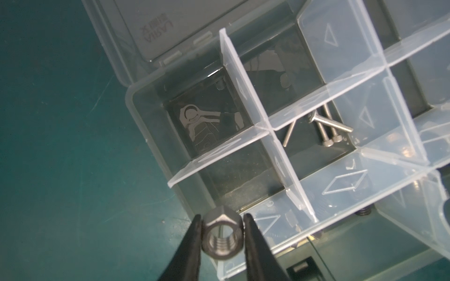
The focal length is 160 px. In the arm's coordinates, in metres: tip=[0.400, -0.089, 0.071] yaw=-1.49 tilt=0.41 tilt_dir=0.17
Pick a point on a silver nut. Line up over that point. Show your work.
Silver nut: pixel (223, 242)
Going straight down, the gripper lands at: (221, 227)
Error right in the image ≈ 0.001 m
Error up in the image ≈ -0.001 m
Image right, in the arm's axes = (cos(yaw), sin(yaw)) = (cos(-1.49), sin(-1.49)) = (0.081, -0.997)
Image up, in the arm's axes = (-sin(yaw), cos(yaw)) = (0.997, 0.081)
Move = error right · image right + error up · image up = 0.001 · (0.081, -0.997) + (-0.001) · (0.997, 0.081) = (-0.001, -0.001) m
New position = tip + move = (0.400, -0.089) + (-0.001, -0.001) = (0.399, -0.090) m
Length of the move = √((-0.001)² + (-0.001)²) = 0.001 m
Lined up before the move (within 0.02 m)? 0.001 < 0.02, so yes
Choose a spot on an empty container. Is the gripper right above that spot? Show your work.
Empty container: pixel (236, 185)
Going straight down, the gripper lands at: (221, 227)
Error right in the image ≈ 0.012 m
Error up in the image ≈ 0.004 m
Image right, in the arm's axes = (cos(yaw), sin(yaw)) = (cos(-1.49), sin(-1.49)) = (0.081, -0.997)
Image up, in the arm's axes = (-sin(yaw), cos(yaw)) = (0.997, 0.081)
Move = error right · image right + error up · image up = 0.012 · (0.081, -0.997) + 0.004 · (0.997, 0.081) = (0.005, -0.012) m
New position = tip + move = (0.400, -0.089) + (0.005, -0.012) = (0.405, -0.101) m
Length of the move = √(0.005² + (-0.012)²) = 0.013 m
Lined up (within 0.02 m)? 0.013 < 0.02, so yes
